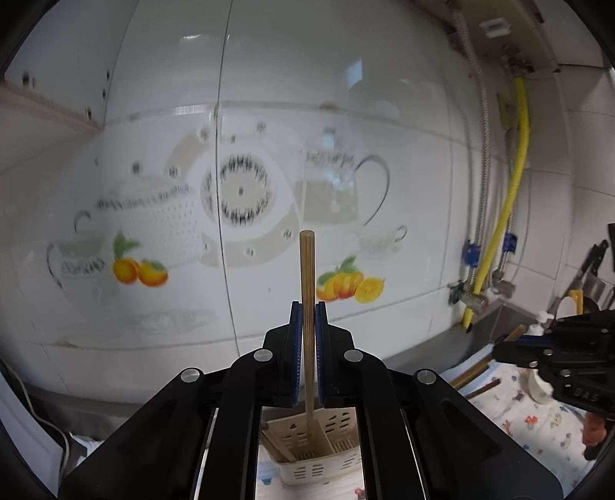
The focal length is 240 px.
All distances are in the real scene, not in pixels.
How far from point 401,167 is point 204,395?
0.300m

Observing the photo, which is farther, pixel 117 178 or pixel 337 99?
pixel 337 99

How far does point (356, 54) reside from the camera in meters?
0.213

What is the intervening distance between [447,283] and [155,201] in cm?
44.4

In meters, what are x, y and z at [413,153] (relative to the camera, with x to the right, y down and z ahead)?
(0.137, -0.126, 0.274)

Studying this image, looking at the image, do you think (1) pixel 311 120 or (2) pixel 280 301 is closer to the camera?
(1) pixel 311 120

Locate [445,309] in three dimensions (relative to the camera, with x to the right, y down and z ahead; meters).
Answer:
(0.259, 0.116, 0.389)

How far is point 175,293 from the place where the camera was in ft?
0.705

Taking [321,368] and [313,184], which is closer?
[321,368]

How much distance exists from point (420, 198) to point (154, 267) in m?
0.334

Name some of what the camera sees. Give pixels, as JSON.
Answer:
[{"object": "beige slotted utensil holder", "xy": [323, 453]}, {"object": "light wooden chopstick", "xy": [306, 277]}]

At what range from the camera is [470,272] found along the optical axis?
0.346m

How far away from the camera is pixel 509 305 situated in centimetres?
45.4

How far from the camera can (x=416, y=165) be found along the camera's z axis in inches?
11.05

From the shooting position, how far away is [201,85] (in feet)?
0.563

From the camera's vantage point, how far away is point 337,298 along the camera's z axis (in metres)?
0.287

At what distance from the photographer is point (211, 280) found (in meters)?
0.227

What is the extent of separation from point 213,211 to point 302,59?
189mm
